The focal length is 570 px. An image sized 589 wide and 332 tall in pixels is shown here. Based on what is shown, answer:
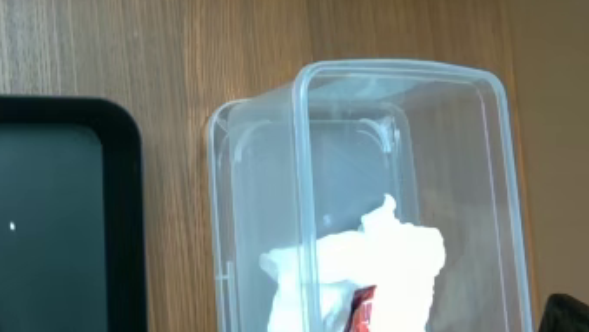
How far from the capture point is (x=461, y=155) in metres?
0.442

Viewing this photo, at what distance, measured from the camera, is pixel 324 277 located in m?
0.375

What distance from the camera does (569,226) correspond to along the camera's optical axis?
560 millimetres

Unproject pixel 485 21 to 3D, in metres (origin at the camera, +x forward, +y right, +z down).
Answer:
(0.581, 0.197, -0.149)

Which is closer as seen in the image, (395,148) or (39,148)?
(39,148)

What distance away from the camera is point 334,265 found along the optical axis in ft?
1.248

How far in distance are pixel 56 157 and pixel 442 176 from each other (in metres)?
0.290

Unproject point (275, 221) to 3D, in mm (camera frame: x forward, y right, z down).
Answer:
(353, -12, 34)

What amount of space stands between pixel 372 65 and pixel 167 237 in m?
0.168

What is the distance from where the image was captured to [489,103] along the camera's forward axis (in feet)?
1.358

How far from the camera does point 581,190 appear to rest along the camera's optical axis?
54.9cm

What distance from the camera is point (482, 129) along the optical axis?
42.2cm

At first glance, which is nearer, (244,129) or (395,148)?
(244,129)

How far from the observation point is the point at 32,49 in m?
0.320

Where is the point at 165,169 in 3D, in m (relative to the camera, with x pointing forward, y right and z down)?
(0.365, -0.084, 0.002)

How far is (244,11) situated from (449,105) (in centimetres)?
17.5

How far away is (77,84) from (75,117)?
2.5cm

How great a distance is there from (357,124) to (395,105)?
35 mm

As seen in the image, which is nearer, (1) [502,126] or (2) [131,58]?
(2) [131,58]

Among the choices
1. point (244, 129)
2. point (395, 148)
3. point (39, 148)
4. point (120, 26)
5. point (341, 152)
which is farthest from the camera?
point (395, 148)

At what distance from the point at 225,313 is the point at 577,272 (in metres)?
0.361

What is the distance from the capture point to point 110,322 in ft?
1.096

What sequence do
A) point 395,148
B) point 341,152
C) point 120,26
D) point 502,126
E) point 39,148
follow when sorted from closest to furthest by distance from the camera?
point 39,148 → point 120,26 → point 502,126 → point 341,152 → point 395,148
